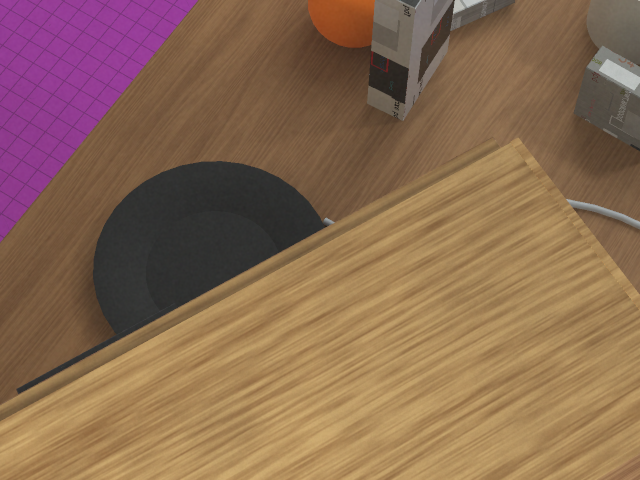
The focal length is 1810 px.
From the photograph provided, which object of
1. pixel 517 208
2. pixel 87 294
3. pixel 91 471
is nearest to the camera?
pixel 91 471

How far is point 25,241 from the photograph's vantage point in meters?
1.517

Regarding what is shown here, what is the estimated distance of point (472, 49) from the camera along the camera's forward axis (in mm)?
1612

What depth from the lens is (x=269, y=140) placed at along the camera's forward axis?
1566 mm

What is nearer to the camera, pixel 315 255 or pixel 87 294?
pixel 315 255

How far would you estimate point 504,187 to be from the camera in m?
0.990

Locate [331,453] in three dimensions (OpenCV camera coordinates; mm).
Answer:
(6, 108, 918)

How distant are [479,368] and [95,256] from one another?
24.37 inches

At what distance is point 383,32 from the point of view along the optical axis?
1476mm

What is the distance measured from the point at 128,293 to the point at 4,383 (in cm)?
12.4

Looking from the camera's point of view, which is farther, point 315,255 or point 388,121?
point 388,121

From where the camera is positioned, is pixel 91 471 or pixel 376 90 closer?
pixel 91 471

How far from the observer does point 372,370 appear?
0.939m

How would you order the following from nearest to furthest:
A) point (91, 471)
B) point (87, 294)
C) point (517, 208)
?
point (91, 471)
point (517, 208)
point (87, 294)

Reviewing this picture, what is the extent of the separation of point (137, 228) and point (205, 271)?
69 millimetres

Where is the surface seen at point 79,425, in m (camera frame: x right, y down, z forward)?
(-0.123, 0.095, 0.922)

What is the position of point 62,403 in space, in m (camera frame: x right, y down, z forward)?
(-0.132, 0.084, 0.928)

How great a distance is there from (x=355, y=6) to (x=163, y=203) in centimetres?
23.6

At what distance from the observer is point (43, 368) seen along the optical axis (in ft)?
4.804

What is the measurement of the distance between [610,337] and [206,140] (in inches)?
26.70

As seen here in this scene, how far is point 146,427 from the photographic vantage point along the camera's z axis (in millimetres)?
922

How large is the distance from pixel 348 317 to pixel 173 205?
59.3cm

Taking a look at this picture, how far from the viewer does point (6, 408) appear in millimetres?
934
